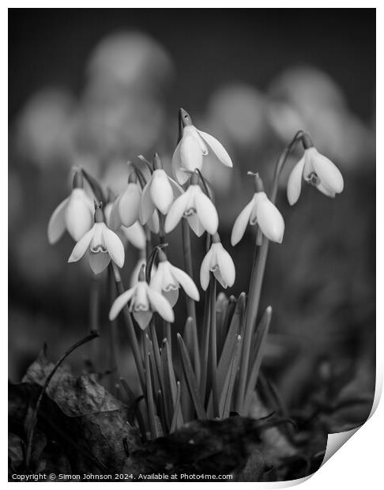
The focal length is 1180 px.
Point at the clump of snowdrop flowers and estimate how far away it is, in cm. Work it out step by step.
Position in the image: (164, 282)
Opposite edges: (176, 429), (188, 116)
Size in pixels = √((188 − 176)² + (429 − 116)²) = 313 px
True size ≈ 13.2 cm
Distance from the camera = focal length × true size ÷ size in pixels = 1180 × 13.2 ÷ 313 = 49.8 cm
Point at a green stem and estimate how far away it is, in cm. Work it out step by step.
Position in the image: (257, 282)
Opposite edges: (236, 410), (300, 130)
Size in pixels = √((300 − 236)² + (410 − 130)²) = 287 px
True size ≈ 12.3 cm
Distance from the camera = focal length × true size ÷ size in pixels = 1180 × 12.3 ÷ 287 = 50.6 cm
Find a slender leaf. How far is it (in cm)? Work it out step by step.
Position in the image: (257, 359)
Opposite edges: (244, 412), (269, 307)
Size in pixels = √((269 − 244)² + (412 − 307)²) = 108 px
True size ≈ 4.7 cm
Distance from the camera = focal length × true size ÷ size in pixels = 1180 × 4.7 ÷ 108 = 51.4 cm
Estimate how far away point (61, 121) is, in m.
0.520
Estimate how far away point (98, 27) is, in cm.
51.3
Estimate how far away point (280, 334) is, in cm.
53.1
